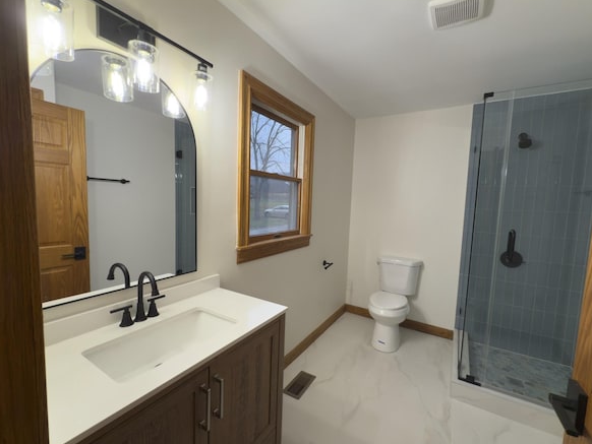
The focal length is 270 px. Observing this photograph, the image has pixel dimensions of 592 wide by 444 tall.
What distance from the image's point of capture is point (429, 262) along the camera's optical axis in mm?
2794

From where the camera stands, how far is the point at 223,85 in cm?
148

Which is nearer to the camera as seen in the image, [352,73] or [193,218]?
[193,218]

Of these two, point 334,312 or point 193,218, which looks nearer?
point 193,218

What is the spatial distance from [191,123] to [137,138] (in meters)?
0.25

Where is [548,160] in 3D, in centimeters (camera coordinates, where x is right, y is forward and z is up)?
(212, 224, 52)

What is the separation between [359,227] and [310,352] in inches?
57.8

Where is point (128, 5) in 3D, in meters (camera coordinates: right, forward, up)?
(-0.64, 1.07, 0.83)

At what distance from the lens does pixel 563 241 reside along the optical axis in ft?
7.40

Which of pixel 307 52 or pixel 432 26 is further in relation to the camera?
pixel 307 52

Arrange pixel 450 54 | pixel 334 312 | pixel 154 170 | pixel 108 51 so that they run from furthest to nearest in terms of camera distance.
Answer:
pixel 334 312 > pixel 450 54 > pixel 154 170 > pixel 108 51

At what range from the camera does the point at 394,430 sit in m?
1.64

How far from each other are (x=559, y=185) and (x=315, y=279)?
2.21 metres

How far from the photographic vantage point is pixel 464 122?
2578 mm

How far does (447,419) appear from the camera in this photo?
1737 mm

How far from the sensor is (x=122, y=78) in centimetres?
110

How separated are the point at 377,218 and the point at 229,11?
2308 mm

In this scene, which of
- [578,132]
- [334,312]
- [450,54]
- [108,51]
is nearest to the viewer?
[108,51]

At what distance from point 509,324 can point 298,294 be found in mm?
1977

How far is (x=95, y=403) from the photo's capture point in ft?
2.30

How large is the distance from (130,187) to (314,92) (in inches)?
65.6

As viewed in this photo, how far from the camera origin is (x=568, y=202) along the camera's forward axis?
222 centimetres

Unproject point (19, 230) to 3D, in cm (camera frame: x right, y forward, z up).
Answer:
(-37, 37, -1)
